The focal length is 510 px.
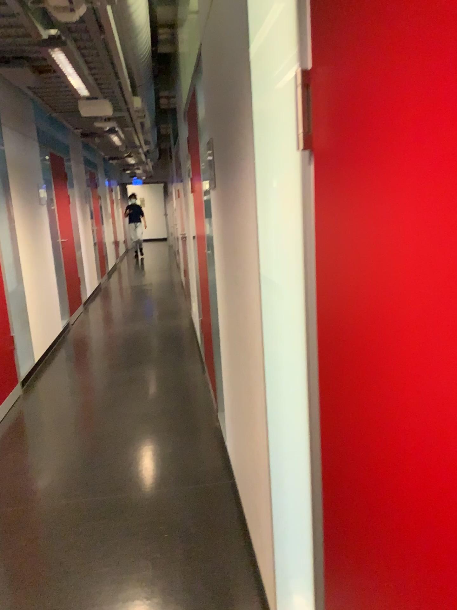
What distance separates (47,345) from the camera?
500 cm

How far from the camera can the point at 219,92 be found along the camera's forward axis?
2223 millimetres

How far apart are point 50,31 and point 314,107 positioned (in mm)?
2349

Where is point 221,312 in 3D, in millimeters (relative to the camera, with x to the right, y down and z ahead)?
(-25, 56, 2057)

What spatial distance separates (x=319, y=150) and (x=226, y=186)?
3.25 feet

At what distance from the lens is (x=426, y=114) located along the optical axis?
47cm

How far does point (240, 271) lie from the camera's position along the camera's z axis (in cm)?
175

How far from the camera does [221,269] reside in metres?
1.95

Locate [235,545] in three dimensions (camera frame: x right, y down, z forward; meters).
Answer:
(0.03, 1.04, 2.13)

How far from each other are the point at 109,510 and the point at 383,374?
218cm

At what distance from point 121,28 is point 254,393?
8.94 ft

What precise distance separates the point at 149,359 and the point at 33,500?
2194mm

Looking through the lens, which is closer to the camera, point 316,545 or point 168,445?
point 316,545

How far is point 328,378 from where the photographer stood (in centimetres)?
83

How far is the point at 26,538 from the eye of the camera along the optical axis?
225 centimetres

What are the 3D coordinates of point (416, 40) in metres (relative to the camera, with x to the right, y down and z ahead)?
(0.18, -0.24, 0.47)

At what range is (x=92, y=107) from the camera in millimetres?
4156

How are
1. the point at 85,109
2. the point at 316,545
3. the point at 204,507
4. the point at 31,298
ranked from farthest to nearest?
the point at 31,298, the point at 85,109, the point at 204,507, the point at 316,545

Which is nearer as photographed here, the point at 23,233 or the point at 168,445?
the point at 168,445

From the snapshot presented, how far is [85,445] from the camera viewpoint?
308cm

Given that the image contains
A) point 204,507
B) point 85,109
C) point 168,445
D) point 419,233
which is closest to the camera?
point 419,233

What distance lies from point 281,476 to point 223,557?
0.93 m

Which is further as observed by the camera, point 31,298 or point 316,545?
point 31,298
